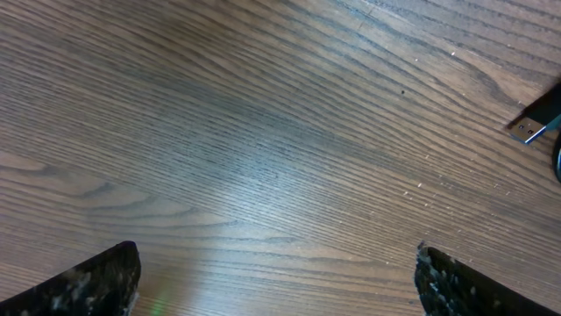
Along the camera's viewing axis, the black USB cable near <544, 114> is 16 cm out.
